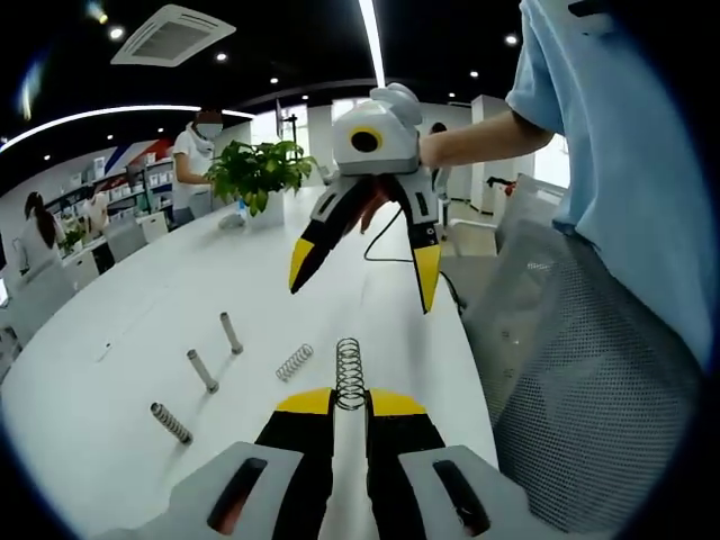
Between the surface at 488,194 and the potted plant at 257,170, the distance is 4461 millimeters.
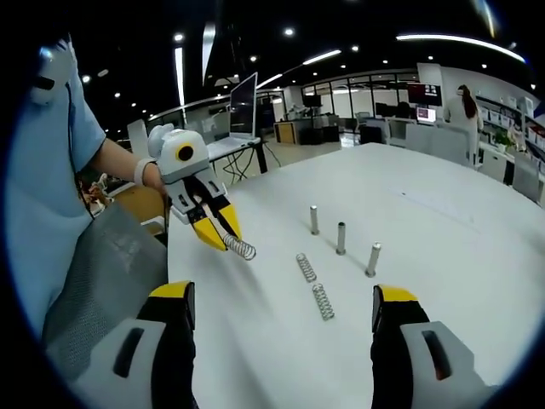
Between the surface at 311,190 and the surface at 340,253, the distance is 261 millimeters.
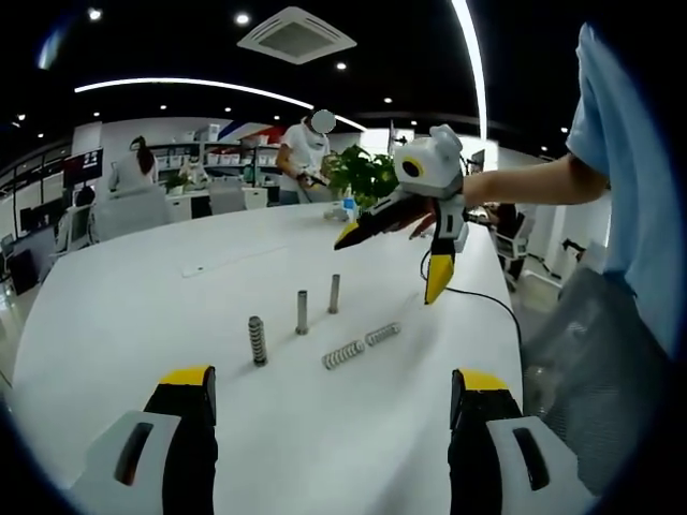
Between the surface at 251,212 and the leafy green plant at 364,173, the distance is 611 millimeters.
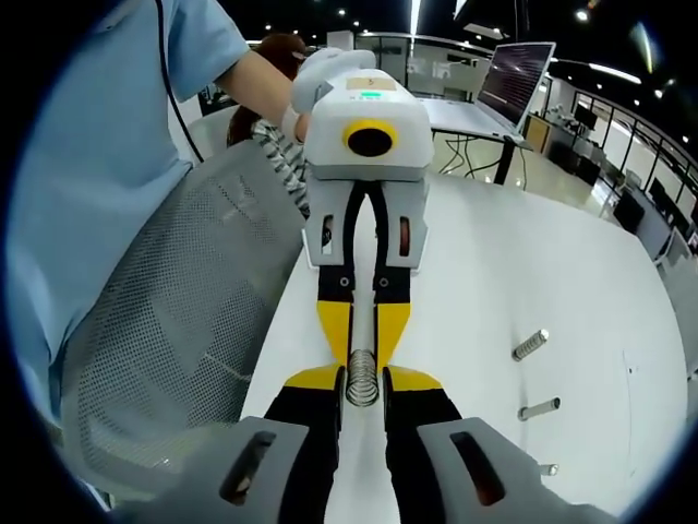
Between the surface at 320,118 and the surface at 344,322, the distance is 113 millimeters.
